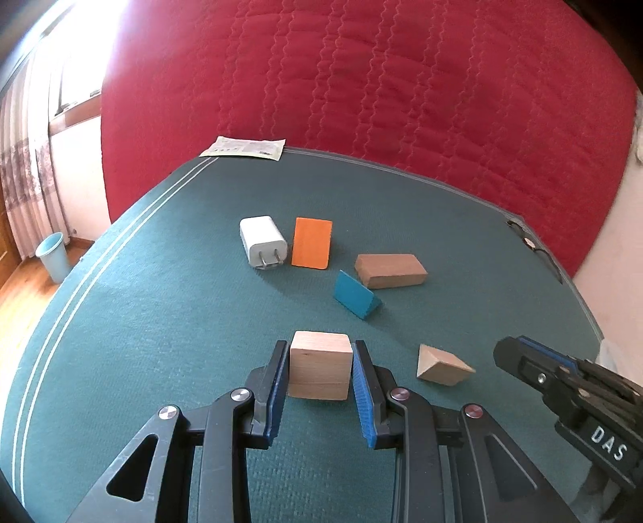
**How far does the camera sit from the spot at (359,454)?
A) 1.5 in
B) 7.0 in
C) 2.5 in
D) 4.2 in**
D

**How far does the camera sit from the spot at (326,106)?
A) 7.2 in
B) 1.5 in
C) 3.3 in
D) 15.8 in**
D

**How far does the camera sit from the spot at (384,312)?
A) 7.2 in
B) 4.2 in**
A

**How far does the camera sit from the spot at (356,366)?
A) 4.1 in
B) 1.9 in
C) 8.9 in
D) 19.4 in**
A

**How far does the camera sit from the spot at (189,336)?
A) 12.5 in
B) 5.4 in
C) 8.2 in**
B

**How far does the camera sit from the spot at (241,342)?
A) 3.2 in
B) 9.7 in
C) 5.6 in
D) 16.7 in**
C

